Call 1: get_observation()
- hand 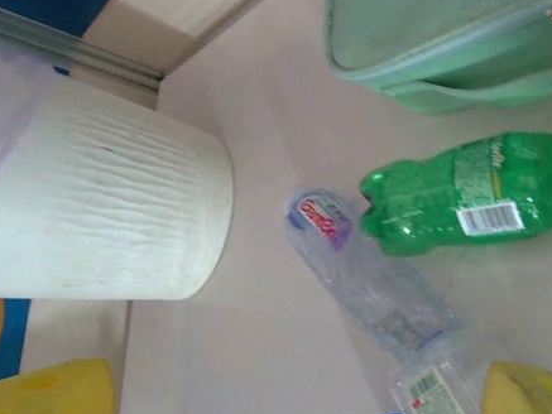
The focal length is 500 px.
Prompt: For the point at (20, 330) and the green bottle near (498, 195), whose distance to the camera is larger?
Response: The point at (20, 330).

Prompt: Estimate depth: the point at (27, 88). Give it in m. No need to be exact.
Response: 0.44 metres.

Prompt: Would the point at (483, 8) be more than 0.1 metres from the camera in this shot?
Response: Yep.

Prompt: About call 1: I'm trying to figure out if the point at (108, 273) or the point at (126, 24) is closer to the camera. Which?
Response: The point at (108, 273).

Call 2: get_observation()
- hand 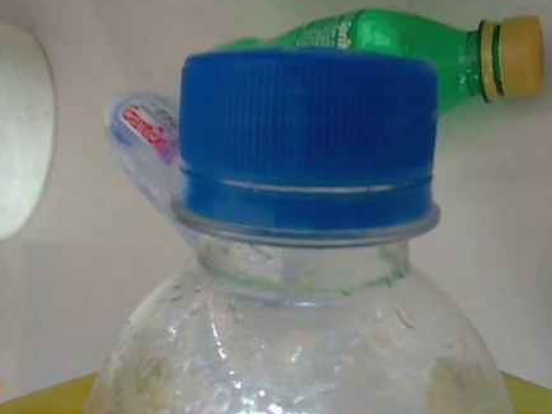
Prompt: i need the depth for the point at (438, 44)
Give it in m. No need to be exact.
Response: 0.19 metres.

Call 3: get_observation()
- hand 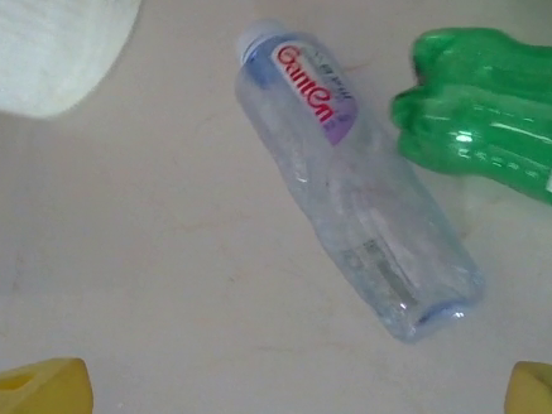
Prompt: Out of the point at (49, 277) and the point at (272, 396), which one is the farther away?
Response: The point at (49, 277).

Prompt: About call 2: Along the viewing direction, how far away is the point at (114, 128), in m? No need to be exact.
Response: 0.31 metres.

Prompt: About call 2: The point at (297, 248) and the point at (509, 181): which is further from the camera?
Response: The point at (509, 181).

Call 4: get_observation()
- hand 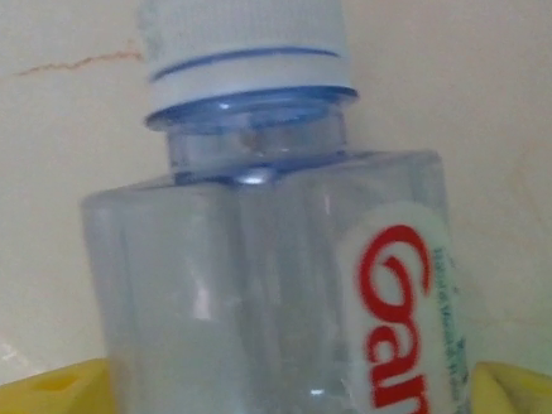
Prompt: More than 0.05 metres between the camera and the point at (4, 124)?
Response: Yep.

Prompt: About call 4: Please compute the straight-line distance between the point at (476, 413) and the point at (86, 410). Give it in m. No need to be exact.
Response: 0.07 metres.

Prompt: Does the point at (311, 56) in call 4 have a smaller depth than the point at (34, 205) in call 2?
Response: Yep.

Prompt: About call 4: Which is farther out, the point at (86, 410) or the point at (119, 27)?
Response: The point at (119, 27).

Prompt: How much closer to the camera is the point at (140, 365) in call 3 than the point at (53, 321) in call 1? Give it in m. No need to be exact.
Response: 0.40 metres.

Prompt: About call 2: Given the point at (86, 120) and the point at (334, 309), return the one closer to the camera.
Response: The point at (334, 309).

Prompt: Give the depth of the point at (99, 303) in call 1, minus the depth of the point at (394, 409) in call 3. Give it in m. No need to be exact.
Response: 0.54 metres.

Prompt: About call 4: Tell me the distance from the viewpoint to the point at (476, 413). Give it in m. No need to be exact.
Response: 0.09 metres.

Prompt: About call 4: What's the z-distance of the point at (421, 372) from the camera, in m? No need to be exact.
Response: 0.06 metres.

